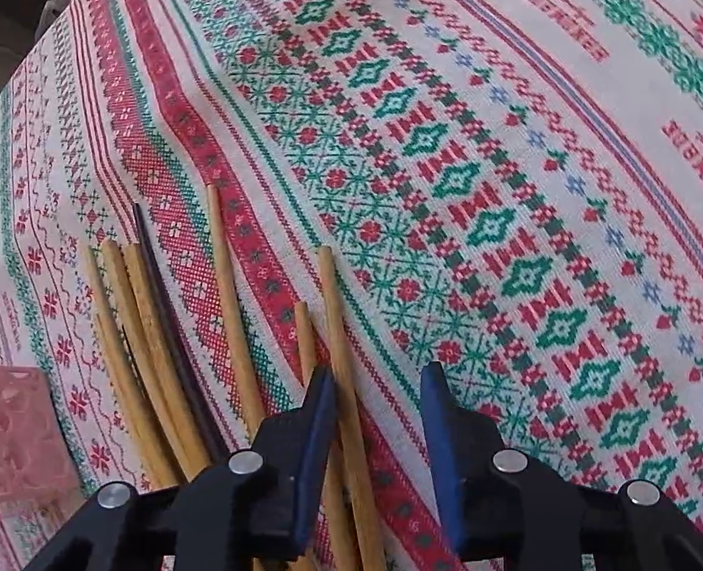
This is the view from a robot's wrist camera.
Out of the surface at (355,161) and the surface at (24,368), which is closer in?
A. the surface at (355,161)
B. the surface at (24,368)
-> A.
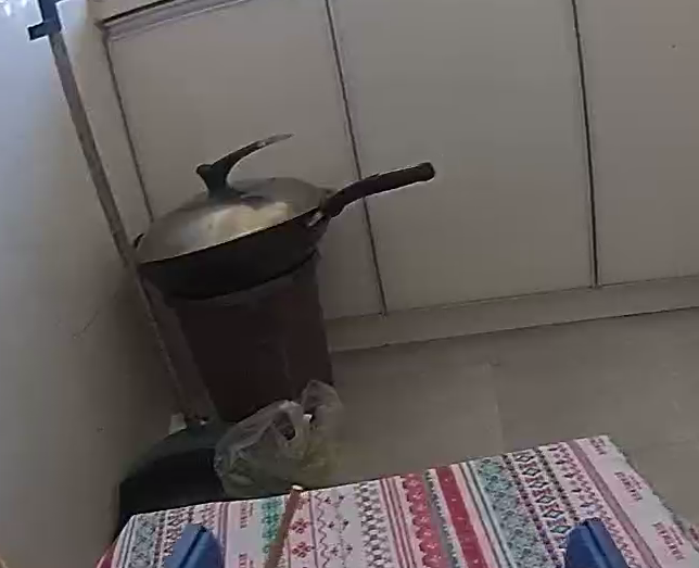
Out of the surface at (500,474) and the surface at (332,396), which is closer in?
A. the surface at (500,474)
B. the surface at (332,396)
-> A.
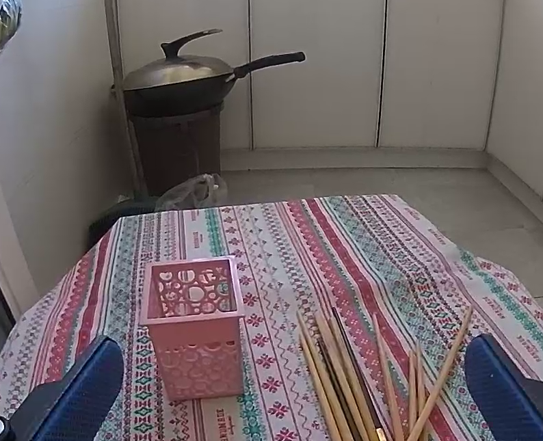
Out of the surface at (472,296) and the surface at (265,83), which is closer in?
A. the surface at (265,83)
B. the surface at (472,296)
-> B.
